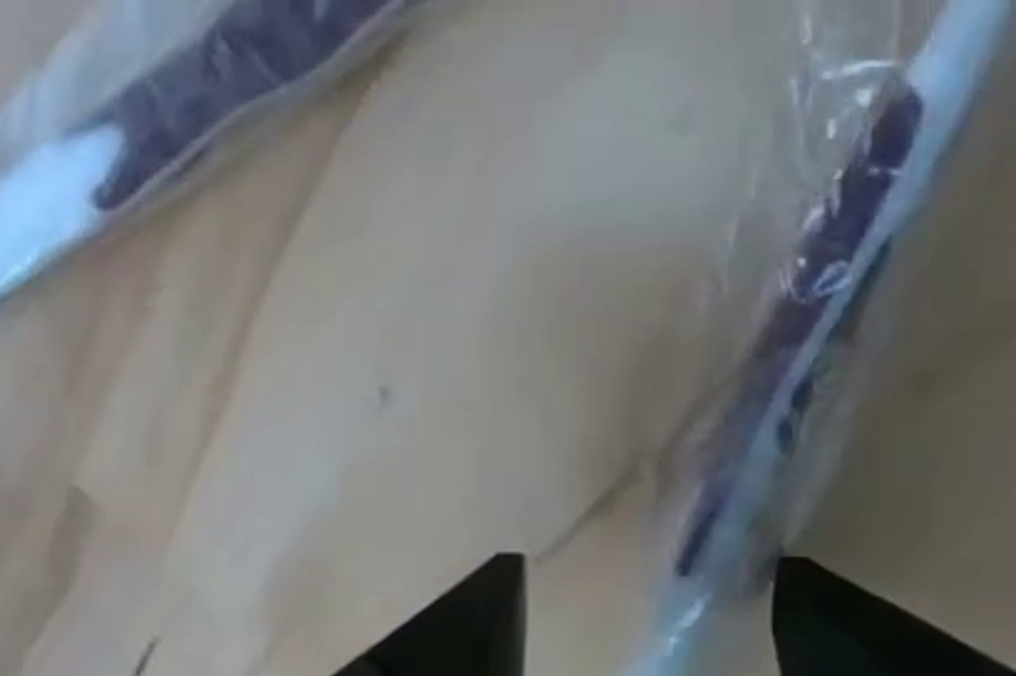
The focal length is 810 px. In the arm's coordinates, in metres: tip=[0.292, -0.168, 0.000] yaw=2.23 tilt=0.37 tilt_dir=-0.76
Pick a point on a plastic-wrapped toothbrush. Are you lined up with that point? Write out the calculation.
Plastic-wrapped toothbrush: at (773, 423)
Going straight down, the gripper lands at: (674, 547)
Error right in the image ≈ 0.013 m
Error up in the image ≈ 0.022 m
Image right, in the arm's axes = (cos(yaw), sin(yaw)) = (cos(2.23), sin(2.23)) = (-0.612, 0.790)
Image up, in the arm's axes = (-sin(yaw), cos(yaw)) = (-0.790, -0.612)
Move = error right * image right + error up * image up = 0.013 * (-0.612, 0.790) + 0.022 * (-0.790, -0.612) = (-0.025, -0.003) m
Goal = tip + move = (0.292, -0.168) + (-0.025, -0.003) = (0.267, -0.171) m
Length of the move = sqrt((-0.025)^2 + (-0.003)^2) = 0.025 m
Lined up (within 0.02 m)? 0.025 >= 0.02, so no
